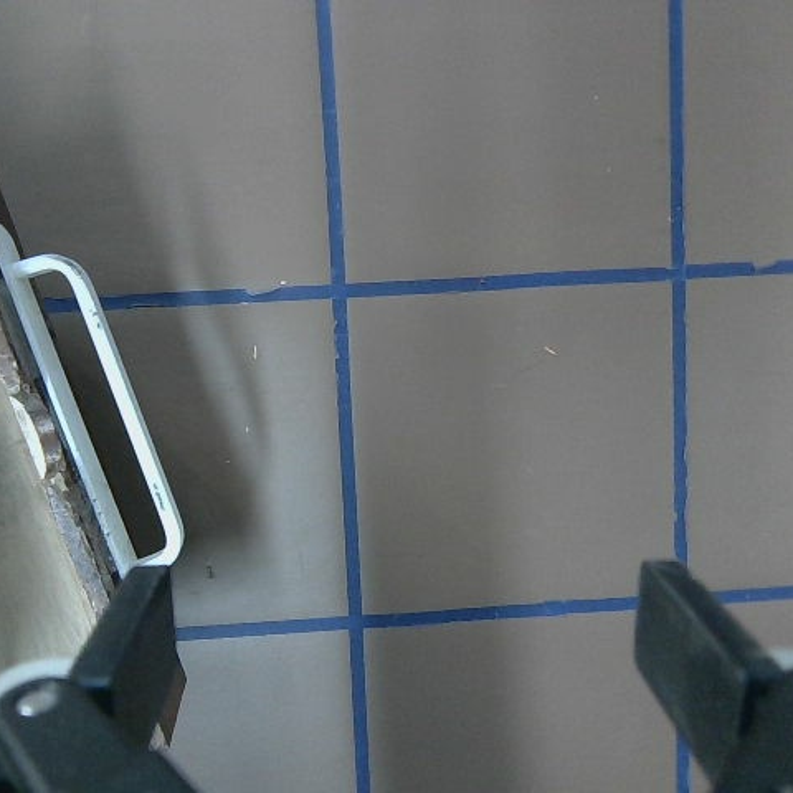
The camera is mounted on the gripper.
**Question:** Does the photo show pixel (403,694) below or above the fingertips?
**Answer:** below

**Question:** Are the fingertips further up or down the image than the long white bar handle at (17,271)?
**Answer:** down

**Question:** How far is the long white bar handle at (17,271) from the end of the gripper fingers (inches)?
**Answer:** 11.0 inches

